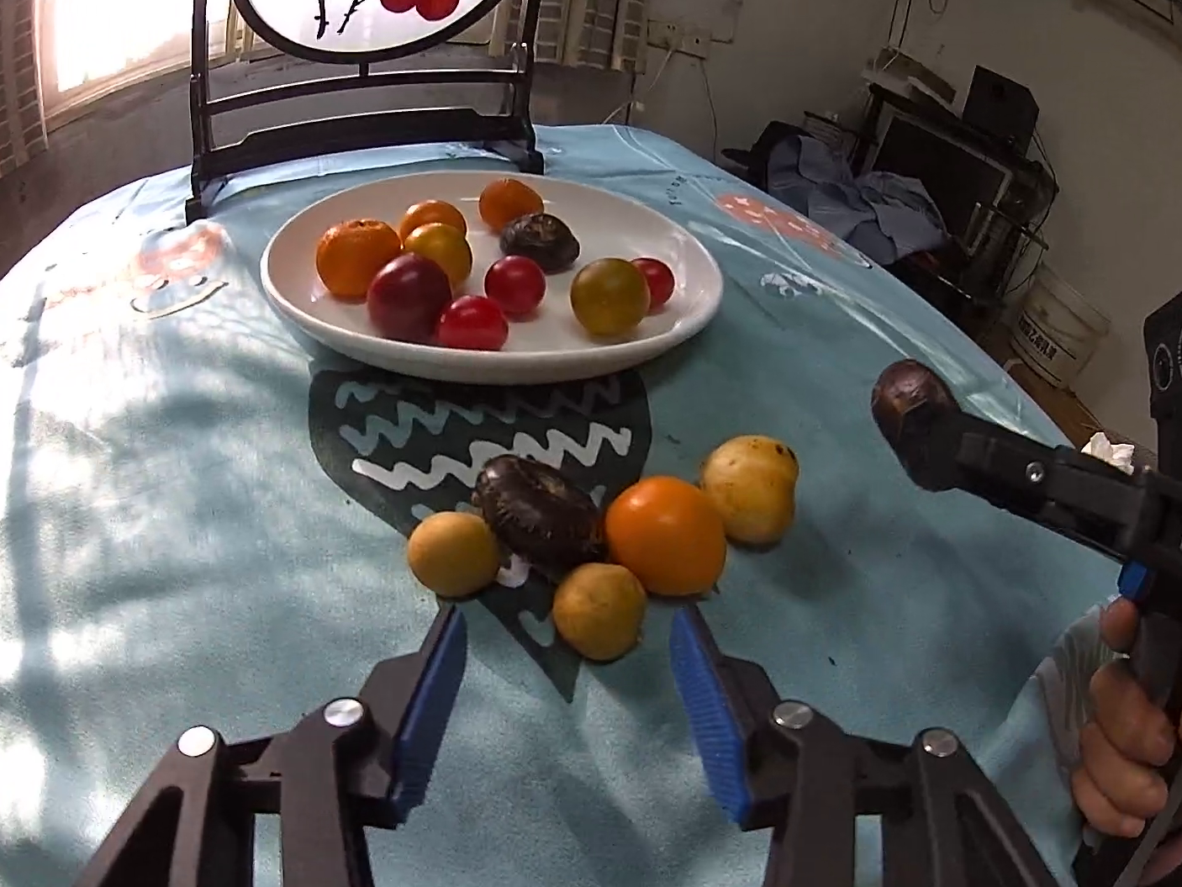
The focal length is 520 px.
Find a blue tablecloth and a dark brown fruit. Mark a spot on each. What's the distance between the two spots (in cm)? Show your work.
Blue tablecloth: at (147, 497), depth ≈ 15.4 cm
Dark brown fruit: at (538, 509), depth ≈ 14.8 cm
Gap in the image plane ≈ 15.7 cm
Depth gap = 15.4 - 14.8 = 0.6 cm
Total distance = sqrt(gap in the image plane^2 + depth gap^2) = sqrt(15.7^2 + 0.6^2) = 15.7 cm
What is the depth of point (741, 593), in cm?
16.8
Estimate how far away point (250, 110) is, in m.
0.700
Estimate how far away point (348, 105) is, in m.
0.796
